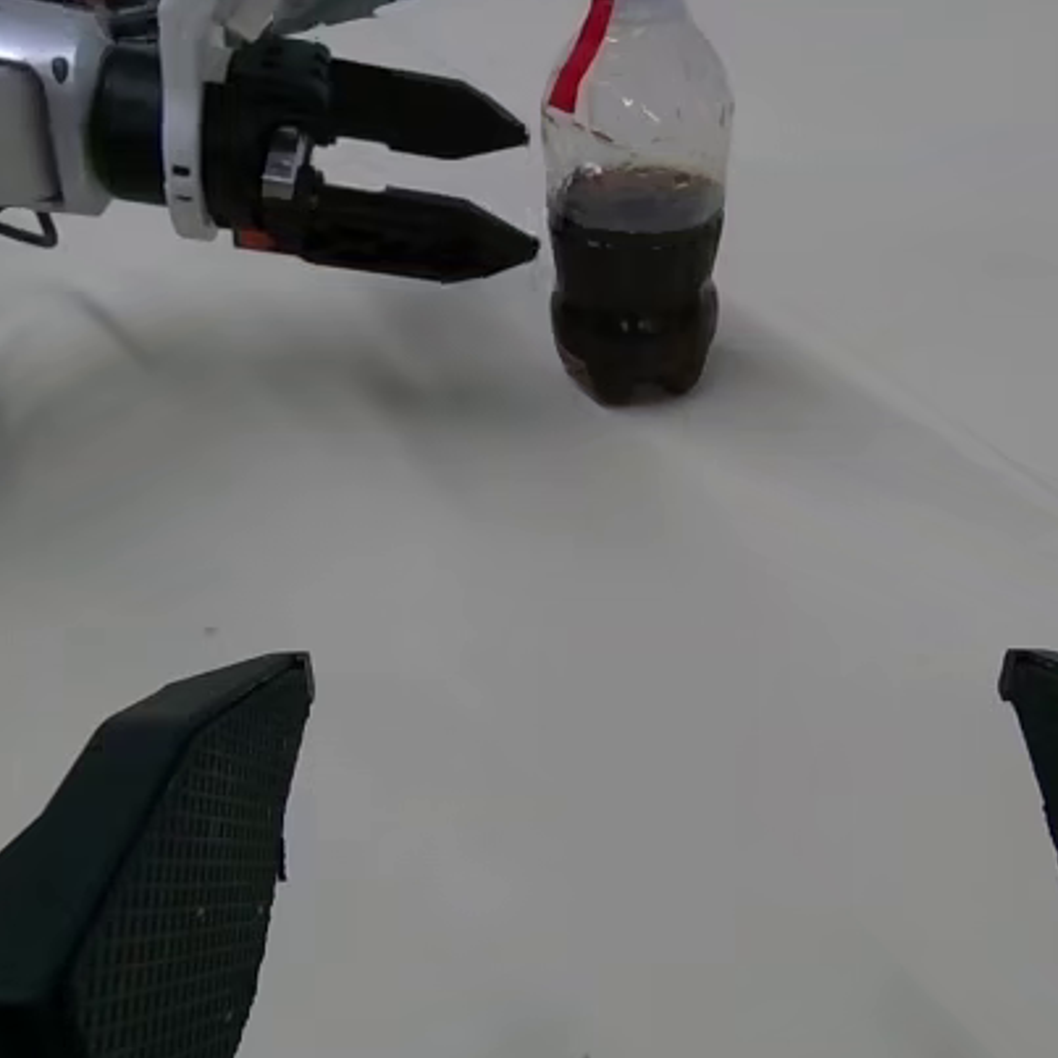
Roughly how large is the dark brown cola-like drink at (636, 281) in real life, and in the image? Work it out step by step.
Actual size ≈ 8.0 cm
Opposite edges: (636, 169), (636, 402)
Size in the image = 402 - 169 = 233 px
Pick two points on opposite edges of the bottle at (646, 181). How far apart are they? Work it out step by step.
Actual size ≈ 5.7 cm
Opposite edges: (547, 181), (723, 181)
Size in the image = 723 - 547 = 176 px
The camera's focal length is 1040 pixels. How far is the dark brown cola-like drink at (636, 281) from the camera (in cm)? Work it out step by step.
Depth = focal length · actual size / size in the image = 1040 · 8.0 / 233 = 35.7 cm
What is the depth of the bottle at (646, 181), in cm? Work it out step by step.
Depth = focal length · actual size / size in the image = 1040 · 5.7 / 176 = 33.7 cm
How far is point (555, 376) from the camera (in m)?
0.39
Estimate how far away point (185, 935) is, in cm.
7.1
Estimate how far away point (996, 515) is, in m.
0.32
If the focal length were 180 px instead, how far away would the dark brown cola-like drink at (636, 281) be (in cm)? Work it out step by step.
Depth = focal length · actual size / size in the image = 180 · 8.0 / 233 = 6.2 cm
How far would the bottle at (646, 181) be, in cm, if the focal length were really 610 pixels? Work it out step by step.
Depth = focal length · actual size / size in the image = 610 · 5.7 / 176 = 19.8 cm
